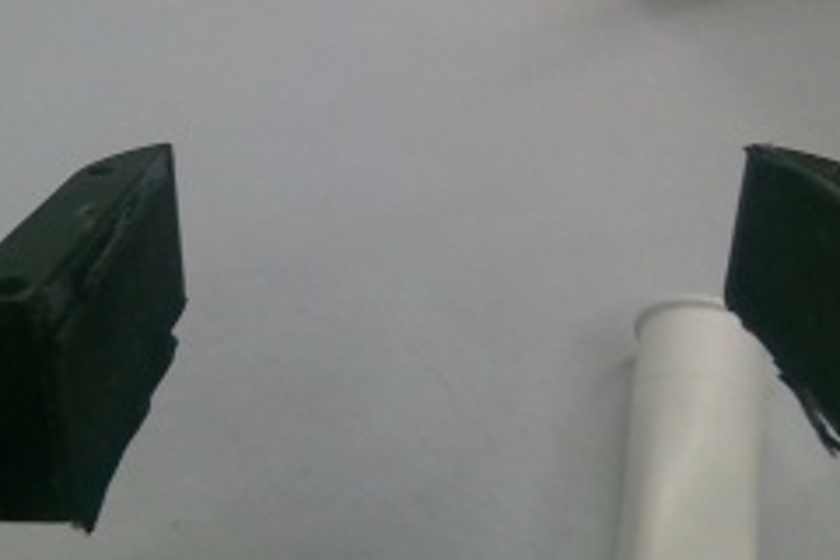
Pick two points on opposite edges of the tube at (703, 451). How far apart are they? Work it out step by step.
Physical size: about 2.3 cm
Edge pixels: (623, 447), (759, 454)
Size in pixels = sqrt((759 - 623)^2 + (454 - 447)^2) = 136 px
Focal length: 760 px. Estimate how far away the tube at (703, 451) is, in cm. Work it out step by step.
Depth = focal length * physical size / size in pixels = 760 * 2.3 / 136 = 12.9 cm
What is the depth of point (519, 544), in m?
0.144
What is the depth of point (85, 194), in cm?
8.1
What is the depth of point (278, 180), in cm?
20.6
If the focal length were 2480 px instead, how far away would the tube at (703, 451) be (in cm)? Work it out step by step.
Depth = focal length * physical size / size in pixels = 2480 * 2.3 / 136 = 41.9 cm
